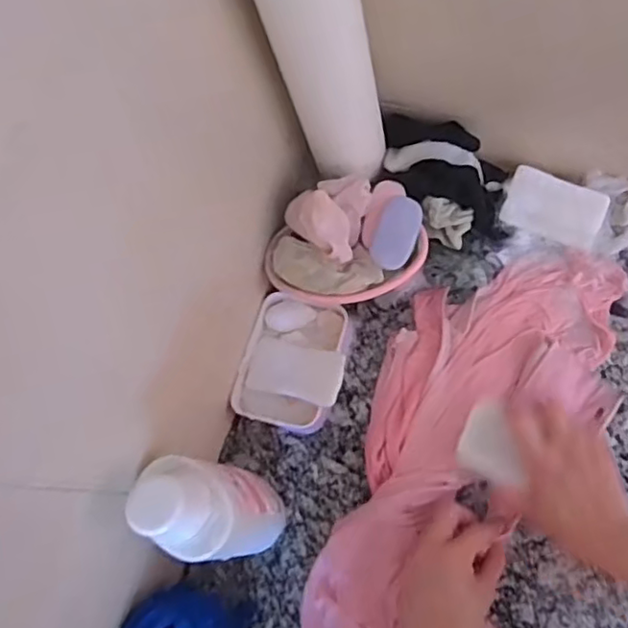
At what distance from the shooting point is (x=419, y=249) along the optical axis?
61.0cm

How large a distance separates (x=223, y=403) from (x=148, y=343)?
16.9cm

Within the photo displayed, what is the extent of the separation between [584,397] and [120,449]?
40.8 cm

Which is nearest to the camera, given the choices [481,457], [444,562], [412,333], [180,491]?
[180,491]

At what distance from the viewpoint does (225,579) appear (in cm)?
61.8

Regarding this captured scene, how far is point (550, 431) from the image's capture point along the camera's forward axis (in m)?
0.553

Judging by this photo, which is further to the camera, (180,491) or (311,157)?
(311,157)

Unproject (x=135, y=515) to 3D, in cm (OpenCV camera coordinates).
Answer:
(-10.8, 12.6, 44.3)

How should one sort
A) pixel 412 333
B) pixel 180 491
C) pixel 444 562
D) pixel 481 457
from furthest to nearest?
1. pixel 412 333
2. pixel 481 457
3. pixel 444 562
4. pixel 180 491

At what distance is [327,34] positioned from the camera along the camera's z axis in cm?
46.3

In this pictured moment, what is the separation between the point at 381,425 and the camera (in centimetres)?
62.1

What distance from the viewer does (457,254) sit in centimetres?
63.5

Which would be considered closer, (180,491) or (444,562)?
(180,491)

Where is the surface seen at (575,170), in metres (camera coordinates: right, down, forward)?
(0.282, -0.155, 0.634)

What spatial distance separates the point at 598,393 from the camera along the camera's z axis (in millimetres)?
590

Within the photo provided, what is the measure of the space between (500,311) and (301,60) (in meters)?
0.317

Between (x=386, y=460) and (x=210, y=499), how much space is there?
0.196 m

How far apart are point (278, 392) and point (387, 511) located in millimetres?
157

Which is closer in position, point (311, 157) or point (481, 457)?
point (481, 457)

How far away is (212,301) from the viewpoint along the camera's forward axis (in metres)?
0.564

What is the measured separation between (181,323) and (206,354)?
0.070m

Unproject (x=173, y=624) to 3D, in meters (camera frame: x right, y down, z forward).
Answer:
(-0.097, 0.228, 0.516)

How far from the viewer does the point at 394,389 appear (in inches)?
24.79
